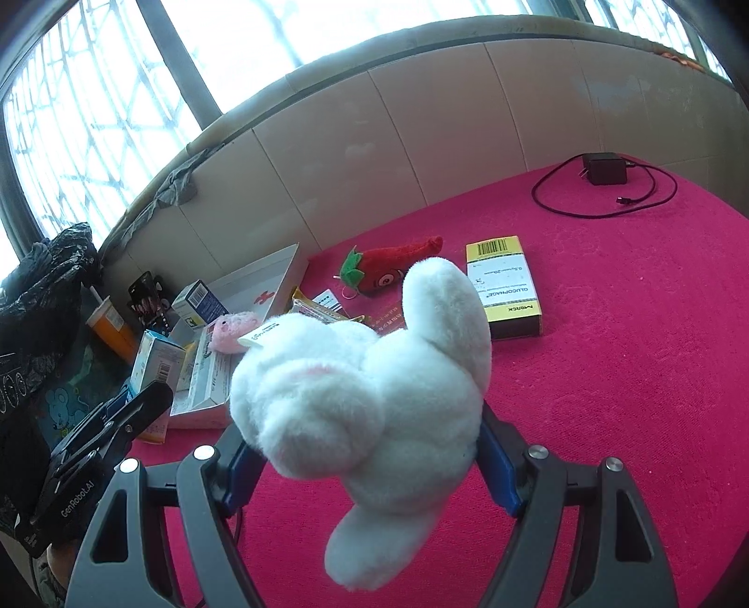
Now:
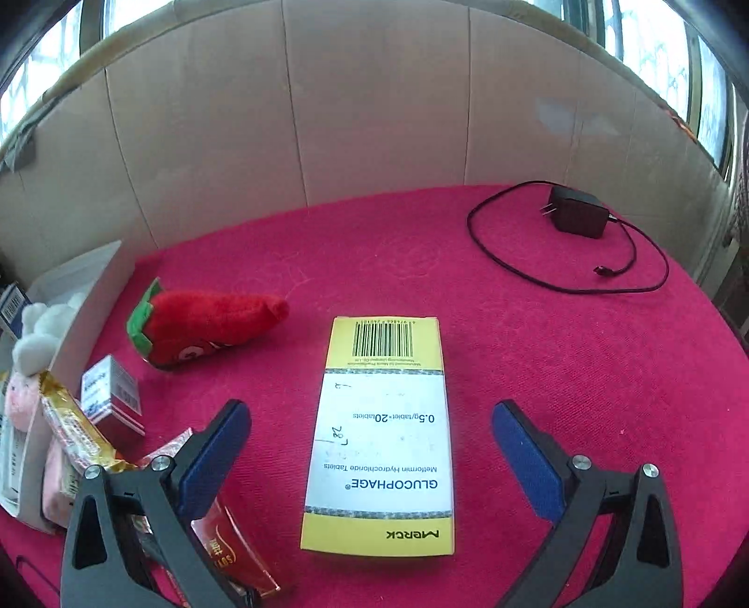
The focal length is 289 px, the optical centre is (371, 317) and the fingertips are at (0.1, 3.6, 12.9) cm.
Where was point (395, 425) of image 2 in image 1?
[504, 273]
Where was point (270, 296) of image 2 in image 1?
[431, 237]
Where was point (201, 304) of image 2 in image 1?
[390, 251]
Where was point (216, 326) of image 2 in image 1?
[403, 259]
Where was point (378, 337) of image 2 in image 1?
[489, 246]
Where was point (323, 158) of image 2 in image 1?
[429, 172]
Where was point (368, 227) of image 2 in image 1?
[471, 208]
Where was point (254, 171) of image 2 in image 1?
[386, 187]
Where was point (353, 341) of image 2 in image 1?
[478, 250]
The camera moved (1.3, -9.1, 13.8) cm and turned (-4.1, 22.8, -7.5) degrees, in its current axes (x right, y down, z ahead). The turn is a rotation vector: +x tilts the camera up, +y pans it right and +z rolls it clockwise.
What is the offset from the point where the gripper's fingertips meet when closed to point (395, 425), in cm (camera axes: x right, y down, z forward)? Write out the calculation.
In image 1: (504, 273)
Lens distortion: small
With the camera's turn undone = (504, 273) rotated by (4.1, -22.8, 7.5) degrees = (387, 266)
Shift in y = 266 − 425 = -159 px
Pixels from centre = 266 − 317 = -51 px
Depth = (focal length × move down − pixels from centre × move ahead) ÷ shift = (289 × (-9.1) − (-51) × 13.8) ÷ (-159) = (-2629.9 − (-703.8)) ÷ (-159) = -1926.1 ÷ (-159) = 12.1 cm
Right of the camera ≈ 1.1 cm
Down from the camera ≈ 4.8 cm
Offset = (right, down, depth) − fingertips = (1.1, 4.8, 12.1) − (0.1, 3.6, 12.9) = (1.0, 1.2, -0.8) cm
Would the fingertips close on that exact spot? yes
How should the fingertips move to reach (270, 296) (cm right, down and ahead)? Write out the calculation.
In image 1: (431, 237)
Lens distortion: small
With the camera's turn undone = (431, 237) rotated by (4.1, -22.8, 7.5) degrees = (326, 216)
Shift in y = 216 − 296 = -80 px
Pixels from centre = 216 − 317 = -101 px
Depth = (focal length × move down − pixels from centre × move ahead) ÷ shift = (289 × (-9.1) − (-101) × 13.8) ÷ (-80) = (-2629.9 − (-1393.8)) ÷ (-80) = -1236.1 ÷ (-80) = 15.5 cm
Right of the camera ≈ -5.7 cm
Down from the camera ≈ -1.2 cm
Offset = (right, down, depth) − fingertips = (-5.7, -1.2, 15.5) − (0.1, 3.6, 12.9) = (-5.8, -4.8, 2.6) cm
Would the fingertips close on that exact spot? no
